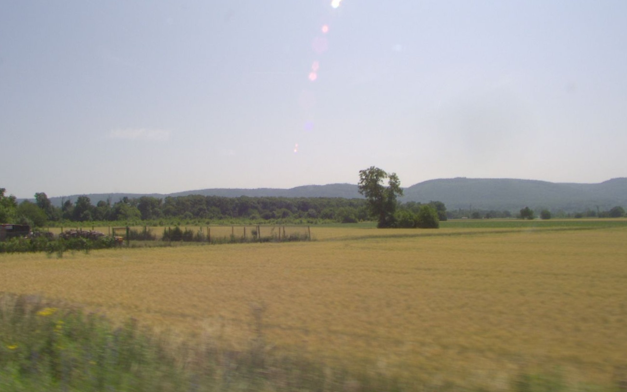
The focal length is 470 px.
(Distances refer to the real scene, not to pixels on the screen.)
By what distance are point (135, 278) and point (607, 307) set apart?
14009 millimetres

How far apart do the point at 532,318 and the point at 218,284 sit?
29.8 ft

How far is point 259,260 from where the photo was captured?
81.2ft

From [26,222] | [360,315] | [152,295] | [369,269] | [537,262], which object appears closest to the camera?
[360,315]

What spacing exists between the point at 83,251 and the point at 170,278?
1816 centimetres

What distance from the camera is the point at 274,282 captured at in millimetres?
15020

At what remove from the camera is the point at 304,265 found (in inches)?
840

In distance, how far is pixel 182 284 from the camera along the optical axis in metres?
15.0

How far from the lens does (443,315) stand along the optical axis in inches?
389

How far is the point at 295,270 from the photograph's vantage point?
1911 cm

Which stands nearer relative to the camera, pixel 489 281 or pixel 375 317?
pixel 375 317

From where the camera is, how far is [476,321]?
9.67m

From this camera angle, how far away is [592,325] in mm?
9422

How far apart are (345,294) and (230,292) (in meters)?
3.21

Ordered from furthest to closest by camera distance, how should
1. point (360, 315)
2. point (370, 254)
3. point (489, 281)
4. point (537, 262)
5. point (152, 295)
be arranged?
point (370, 254) → point (537, 262) → point (489, 281) → point (152, 295) → point (360, 315)

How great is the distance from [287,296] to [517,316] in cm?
549

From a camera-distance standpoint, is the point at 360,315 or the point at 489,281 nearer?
the point at 360,315

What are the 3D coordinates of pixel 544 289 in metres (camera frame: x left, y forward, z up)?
(-6.55, 13.94, -2.57)

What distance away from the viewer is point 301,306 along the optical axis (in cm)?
1150

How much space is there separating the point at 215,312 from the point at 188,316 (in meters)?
0.65

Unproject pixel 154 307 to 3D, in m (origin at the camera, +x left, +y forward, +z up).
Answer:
(3.70, 10.51, -2.49)

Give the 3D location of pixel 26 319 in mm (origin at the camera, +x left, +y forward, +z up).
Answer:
(4060, 6242, -1673)

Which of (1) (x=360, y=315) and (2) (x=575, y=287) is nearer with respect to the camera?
(1) (x=360, y=315)
